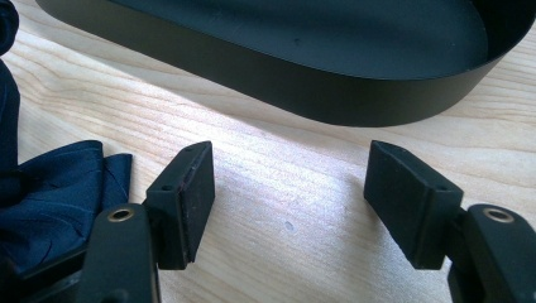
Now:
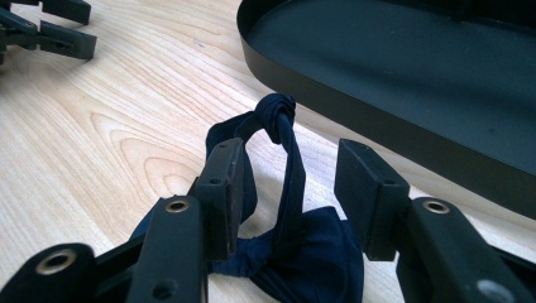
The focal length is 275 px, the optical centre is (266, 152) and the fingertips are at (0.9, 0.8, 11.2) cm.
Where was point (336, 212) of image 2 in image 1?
[102, 146]
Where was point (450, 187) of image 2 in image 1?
[248, 103]
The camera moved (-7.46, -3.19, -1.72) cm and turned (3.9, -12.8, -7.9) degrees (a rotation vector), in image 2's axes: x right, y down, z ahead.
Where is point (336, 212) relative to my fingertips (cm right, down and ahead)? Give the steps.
In image 1: (102, 146)
Lens distortion: small
Without the rotation = (102, 146) rotated by (-3.9, 12.8, 7.9) degrees = (177, 148)
Parallax in x = 177 - 336 = -159 px
Pixels from centre = 177 - 266 = -89 px
Depth = (focal length × move right - pixels from centre × move ahead) / parallax = (275 × (-7.46) - (-89) × (-1.72)) / (-159) = (-2051.5 - 153.08) / (-159) = -2204.58 / (-159) = 13.9 cm
Right of the camera = (x - centre x) × depth / focal length = (336 - 266) × 13.9 / 275 = 3.5 cm
Down from the camera = (y - centre y) × depth / focal length = (212 - 152) × 13.9 / 275 = 3.0 cm
Offset = (right, down, depth) - fingertips = (3.5, 3.0, 13.9) - (0.9, 0.8, 11.2) = (2.6, 2.2, 2.7) cm
Would closing now pinch that exact spot? no
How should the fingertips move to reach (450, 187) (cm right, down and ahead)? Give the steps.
In image 1: (248, 103)
Lens distortion: small
Without the rotation = (248, 103) rotated by (-3.9, 12.8, 7.9) degrees = (315, 124)
Parallax in x = 315 - 450 = -135 px
Pixels from centre = 315 - 266 = 49 px
Depth = (focal length × move right - pixels from centre × move ahead) / parallax = (275 × (-7.46) - 49 × (-1.72)) / (-135) = (-2051.5 - (-84.28)) / (-135) = -1967.22 / (-135) = 14.6 cm
Right of the camera = (x - centre x) × depth / focal length = (450 - 266) × 14.6 / 275 = 9.8 cm
Down from the camera = (y - centre y) × depth / focal length = (187 - 152) × 14.6 / 275 = 1.9 cm
Offset = (right, down, depth) - fingertips = (9.8, 1.9, 14.6) - (0.9, 0.8, 11.2) = (8.9, 1.1, 3.4) cm
Would closing now pinch that exact spot? no
